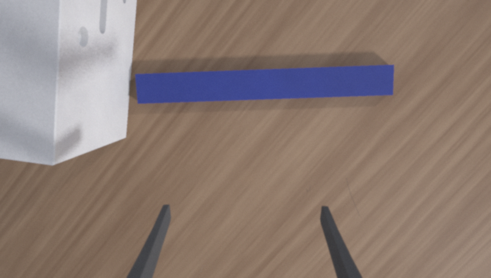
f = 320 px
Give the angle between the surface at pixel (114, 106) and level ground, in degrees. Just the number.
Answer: 90
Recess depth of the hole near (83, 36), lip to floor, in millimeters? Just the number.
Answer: 3
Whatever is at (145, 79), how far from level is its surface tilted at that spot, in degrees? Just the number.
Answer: 0
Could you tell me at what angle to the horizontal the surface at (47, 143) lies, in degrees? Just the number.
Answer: 0
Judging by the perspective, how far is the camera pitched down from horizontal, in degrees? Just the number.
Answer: 81
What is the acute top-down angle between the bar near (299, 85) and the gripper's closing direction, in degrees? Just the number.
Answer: 2
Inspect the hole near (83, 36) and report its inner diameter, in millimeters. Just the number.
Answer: 9
